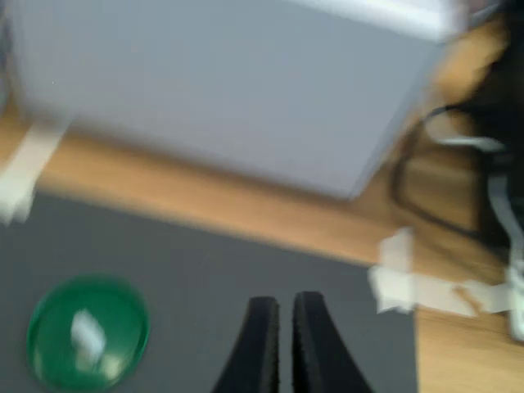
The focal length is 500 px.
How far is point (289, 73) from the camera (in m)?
0.38
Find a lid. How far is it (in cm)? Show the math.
Location: (57, 360)
Endpoints: (27, 334), (148, 334)
Apparent size = 148 - 27 = 121 px
Physical size ≈ 8.5 cm
Distance = focal length × physical size / apparent size = 500 × 8.5 / 121 = 35.1 cm
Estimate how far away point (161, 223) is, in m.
0.44
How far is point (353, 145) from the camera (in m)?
0.43
